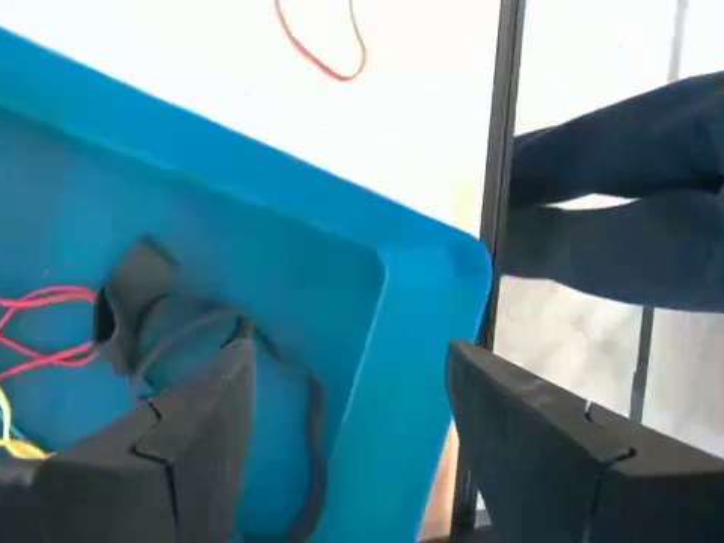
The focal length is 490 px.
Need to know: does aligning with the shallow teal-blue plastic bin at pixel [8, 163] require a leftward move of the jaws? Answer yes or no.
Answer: Yes.
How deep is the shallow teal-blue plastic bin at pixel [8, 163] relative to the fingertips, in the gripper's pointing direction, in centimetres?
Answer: 9.5
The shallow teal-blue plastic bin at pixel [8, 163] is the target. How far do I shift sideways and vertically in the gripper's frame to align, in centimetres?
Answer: 12.7 left, 3.2 up
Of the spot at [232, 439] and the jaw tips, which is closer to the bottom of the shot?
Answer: The spot at [232, 439].
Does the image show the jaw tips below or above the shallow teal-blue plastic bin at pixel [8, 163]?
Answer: Below.
